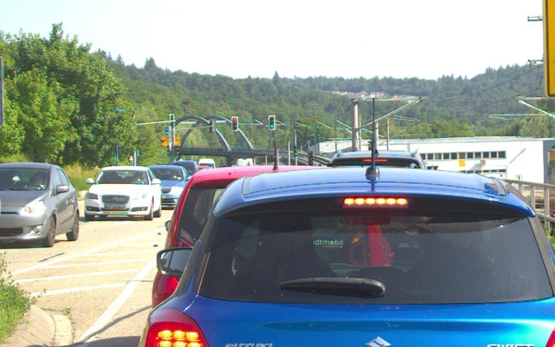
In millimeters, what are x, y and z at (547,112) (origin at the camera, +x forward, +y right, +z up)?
(19215, 3115, 697)

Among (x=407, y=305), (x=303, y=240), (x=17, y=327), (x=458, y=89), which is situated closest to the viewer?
(x=407, y=305)

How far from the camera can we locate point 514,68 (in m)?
19.2

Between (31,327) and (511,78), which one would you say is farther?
(511,78)

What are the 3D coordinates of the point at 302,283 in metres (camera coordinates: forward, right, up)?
(6.54, 0.10, -0.43)

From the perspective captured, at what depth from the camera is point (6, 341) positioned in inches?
484

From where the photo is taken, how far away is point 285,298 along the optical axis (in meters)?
5.61

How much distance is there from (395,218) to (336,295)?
0.99 metres

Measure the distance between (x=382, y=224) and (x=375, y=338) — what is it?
52 centimetres

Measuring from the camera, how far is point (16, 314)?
553 inches

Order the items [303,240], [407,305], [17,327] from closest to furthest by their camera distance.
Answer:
[407,305]
[303,240]
[17,327]

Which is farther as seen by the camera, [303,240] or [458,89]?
[458,89]

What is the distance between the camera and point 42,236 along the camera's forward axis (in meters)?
29.0

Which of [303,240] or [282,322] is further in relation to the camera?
[303,240]

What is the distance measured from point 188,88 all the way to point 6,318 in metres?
8.45

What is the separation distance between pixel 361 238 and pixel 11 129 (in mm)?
63606

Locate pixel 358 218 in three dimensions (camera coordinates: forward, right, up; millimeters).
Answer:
(5546, 270, -147)

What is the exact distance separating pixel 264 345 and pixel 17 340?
7.57m

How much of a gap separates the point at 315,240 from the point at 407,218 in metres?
0.86

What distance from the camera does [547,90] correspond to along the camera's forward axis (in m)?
19.2

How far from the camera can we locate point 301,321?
532cm

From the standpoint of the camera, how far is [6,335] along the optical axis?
41.2 ft

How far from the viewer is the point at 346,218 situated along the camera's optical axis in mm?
5563
